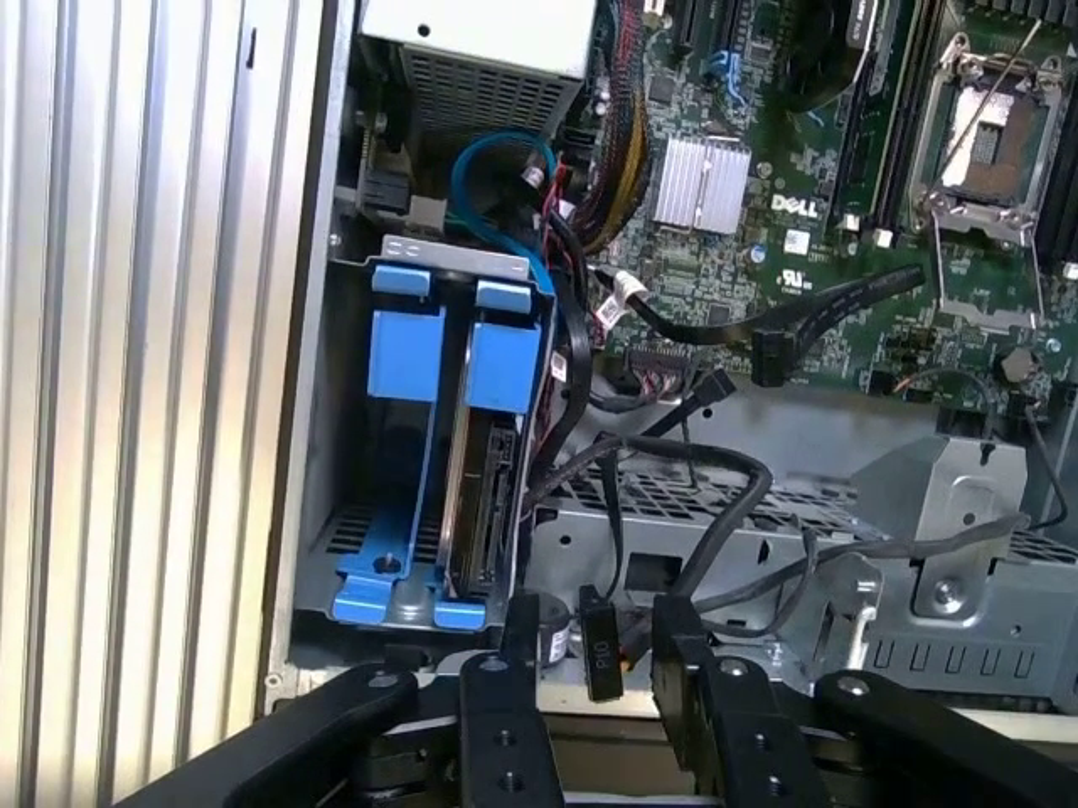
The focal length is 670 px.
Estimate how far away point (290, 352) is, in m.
0.186
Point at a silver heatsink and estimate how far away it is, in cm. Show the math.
Pixel: (704, 172)
Edges: (695, 228), (710, 140)
Span in the image = √((710 - 695)² + (228 - 140)²) = 89 px
True span ≈ 4.3 cm
Distance from the camera = focal length · true span / span in the image = 670 · 4.3 / 89 = 32.4 cm
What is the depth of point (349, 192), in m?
0.199
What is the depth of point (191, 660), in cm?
36.4
